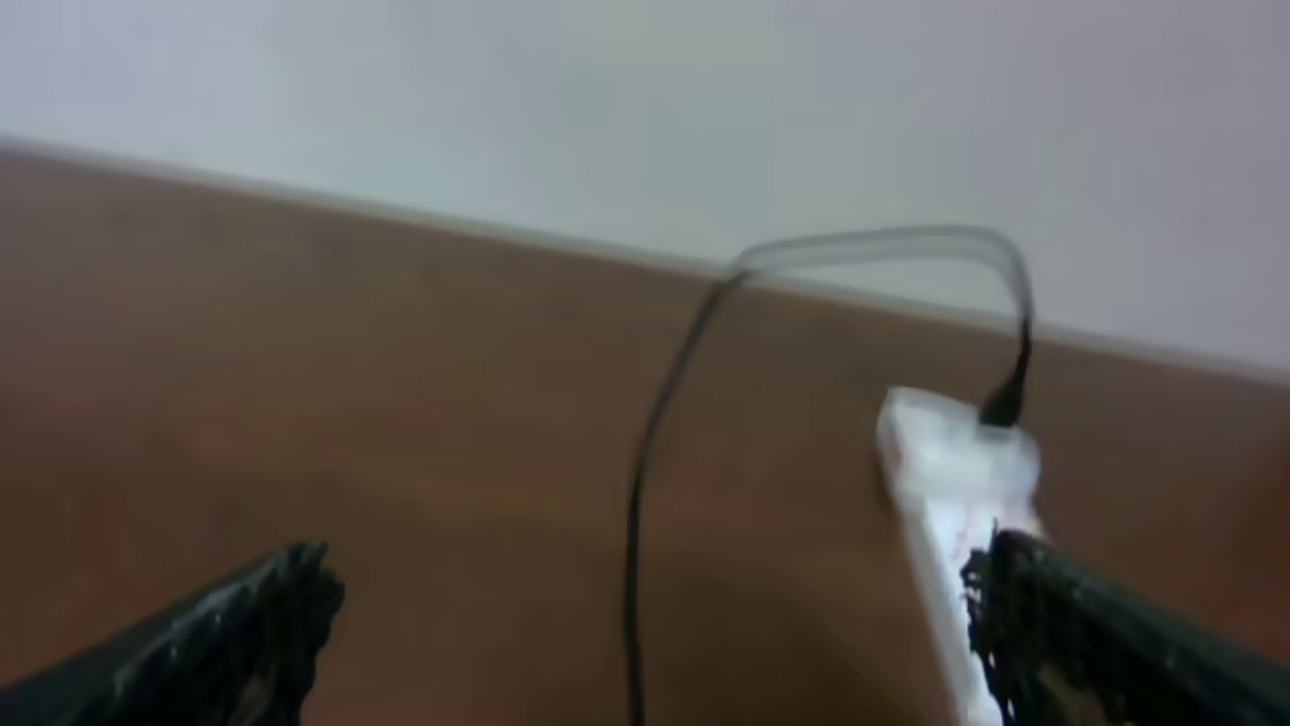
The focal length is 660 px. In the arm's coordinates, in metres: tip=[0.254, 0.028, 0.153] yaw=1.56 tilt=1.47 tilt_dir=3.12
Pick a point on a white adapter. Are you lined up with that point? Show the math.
White adapter: at (960, 464)
Where the gripper would land if it went straight down: below the image
Gap right in the image ≈ 0.168 m
Gap up in the image ≈ 0.185 m
Image right, in the arm's axes = (cos(yaw), sin(yaw)) = (cos(1.56), sin(1.56)) = (0.011, 1.000)
Image up, in the arm's axes = (-sin(yaw), cos(yaw)) = (-1.000, 0.011)
Move = gap right × image right + gap up × image up = 0.168 × (0.011, 1.000) + 0.185 × (-1.000, 0.011) = (-0.183, 0.170) m
Target = tip + move = (0.254, 0.028) + (-0.183, 0.170) = (0.071, 0.198) m
Distance to move = √((-0.183)² + 0.170²) = 0.250 m
Lined up (within 0.02 m)? 0.250 ≥ 0.02, so no
